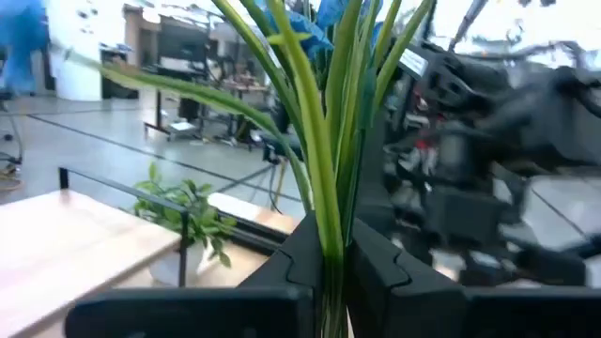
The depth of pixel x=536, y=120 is 0.23 meters.
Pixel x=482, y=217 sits 0.24 meters from the camera.
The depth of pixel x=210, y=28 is 4.43 meters.
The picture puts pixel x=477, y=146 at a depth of 0.27 meters.
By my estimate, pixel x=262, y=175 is 3.55 meters from the camera.
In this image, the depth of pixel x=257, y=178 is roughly 3.41 meters.
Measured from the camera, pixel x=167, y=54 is 4.14 meters away.
